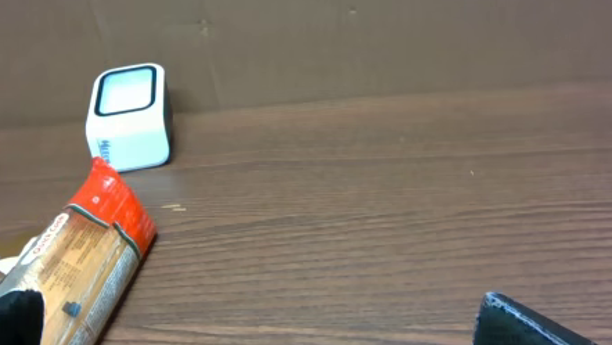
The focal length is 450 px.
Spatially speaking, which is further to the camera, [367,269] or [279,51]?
[279,51]

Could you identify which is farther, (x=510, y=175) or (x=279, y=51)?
(x=279, y=51)

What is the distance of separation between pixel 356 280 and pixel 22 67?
58.3cm

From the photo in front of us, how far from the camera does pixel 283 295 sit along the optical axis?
1.081ft

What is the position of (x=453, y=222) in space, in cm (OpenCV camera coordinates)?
(12.0, 4.0, 38.7)

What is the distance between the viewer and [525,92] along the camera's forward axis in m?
0.587

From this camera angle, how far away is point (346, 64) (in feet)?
1.963

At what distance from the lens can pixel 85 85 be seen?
62.6cm

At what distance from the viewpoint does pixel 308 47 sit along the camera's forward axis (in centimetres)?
58.9

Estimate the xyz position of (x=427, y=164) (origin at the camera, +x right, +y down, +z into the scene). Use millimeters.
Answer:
(119, -9, 465)

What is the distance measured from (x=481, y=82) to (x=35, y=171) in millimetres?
582

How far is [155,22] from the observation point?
57.6 centimetres

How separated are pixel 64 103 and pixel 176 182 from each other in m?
0.303

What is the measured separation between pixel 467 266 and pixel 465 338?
0.065m

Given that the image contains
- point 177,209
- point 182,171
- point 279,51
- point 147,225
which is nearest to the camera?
point 147,225

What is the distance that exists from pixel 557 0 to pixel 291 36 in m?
0.315

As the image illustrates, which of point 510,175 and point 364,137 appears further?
point 364,137

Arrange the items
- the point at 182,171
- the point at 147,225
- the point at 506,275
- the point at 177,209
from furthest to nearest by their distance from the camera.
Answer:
the point at 182,171 → the point at 177,209 → the point at 147,225 → the point at 506,275

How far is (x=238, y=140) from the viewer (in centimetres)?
54.9

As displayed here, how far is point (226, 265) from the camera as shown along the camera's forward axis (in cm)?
36.0

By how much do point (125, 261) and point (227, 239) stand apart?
89mm

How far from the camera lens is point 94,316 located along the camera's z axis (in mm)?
292

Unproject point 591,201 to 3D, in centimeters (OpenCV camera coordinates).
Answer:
(23.2, 2.3, 39.5)
